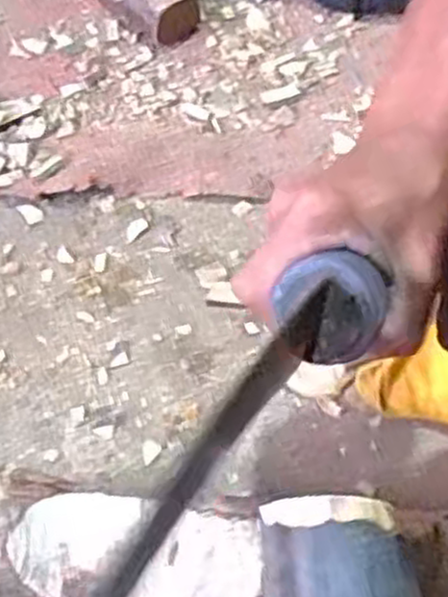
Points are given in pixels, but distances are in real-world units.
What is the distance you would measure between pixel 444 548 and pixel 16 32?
0.510 meters

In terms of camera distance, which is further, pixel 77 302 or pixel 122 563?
pixel 77 302

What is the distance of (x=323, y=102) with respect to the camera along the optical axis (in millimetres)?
611

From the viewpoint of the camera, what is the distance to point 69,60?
621 mm

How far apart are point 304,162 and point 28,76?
0.242 metres

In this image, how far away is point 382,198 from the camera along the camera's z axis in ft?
1.048

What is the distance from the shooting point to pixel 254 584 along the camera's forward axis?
39.6cm

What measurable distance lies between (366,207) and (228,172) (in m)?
0.268

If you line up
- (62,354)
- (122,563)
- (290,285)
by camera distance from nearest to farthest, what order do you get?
(290,285) < (122,563) < (62,354)

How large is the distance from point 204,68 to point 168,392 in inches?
10.83

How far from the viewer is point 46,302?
0.528 meters

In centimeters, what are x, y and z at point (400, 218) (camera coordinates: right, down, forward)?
(7.1, -3.4, 32.1)

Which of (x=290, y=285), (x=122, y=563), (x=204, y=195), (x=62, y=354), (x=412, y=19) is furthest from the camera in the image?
(x=204, y=195)

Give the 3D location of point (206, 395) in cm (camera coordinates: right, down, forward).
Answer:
(-1.3, 6.0, 50.3)

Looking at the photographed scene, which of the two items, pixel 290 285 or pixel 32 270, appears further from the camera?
pixel 32 270

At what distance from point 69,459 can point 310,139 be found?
29.6 cm

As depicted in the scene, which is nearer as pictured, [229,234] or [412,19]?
[412,19]

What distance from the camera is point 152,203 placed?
1.853 ft

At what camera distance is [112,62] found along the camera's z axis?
2.029ft

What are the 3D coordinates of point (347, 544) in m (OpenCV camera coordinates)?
(0.050, 0.101, 0.353)

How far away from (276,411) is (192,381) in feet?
0.181

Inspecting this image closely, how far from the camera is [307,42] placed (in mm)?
637

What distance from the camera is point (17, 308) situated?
1.725ft
